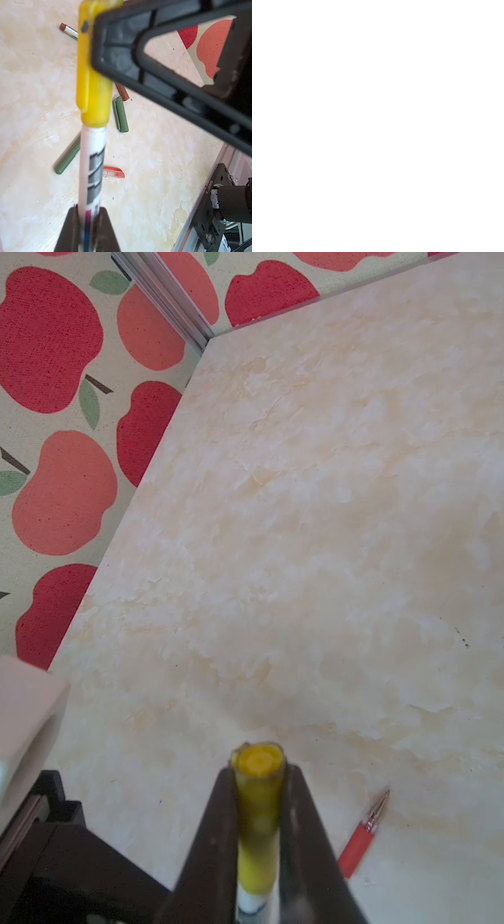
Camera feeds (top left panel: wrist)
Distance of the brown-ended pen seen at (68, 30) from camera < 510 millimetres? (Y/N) Y
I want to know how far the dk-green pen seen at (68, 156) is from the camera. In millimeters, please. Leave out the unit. 232
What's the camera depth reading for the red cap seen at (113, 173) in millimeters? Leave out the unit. 286
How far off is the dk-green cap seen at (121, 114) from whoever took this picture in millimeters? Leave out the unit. 317
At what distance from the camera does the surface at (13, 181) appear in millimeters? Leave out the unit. 187
